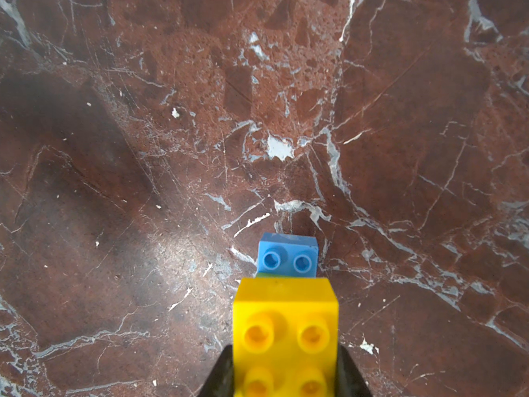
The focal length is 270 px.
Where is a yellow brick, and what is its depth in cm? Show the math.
Pixel: (284, 310)
Edge pixels: (233, 358), (336, 358)
Size in pixels = 336 - 233 = 103 px
Real size ≈ 3.1 cm
Depth = focal length · real size / size in pixels = 270 · 3.1 / 103 = 8.1 cm
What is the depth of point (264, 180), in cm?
19.4
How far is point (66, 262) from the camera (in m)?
0.213
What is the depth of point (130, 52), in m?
0.188
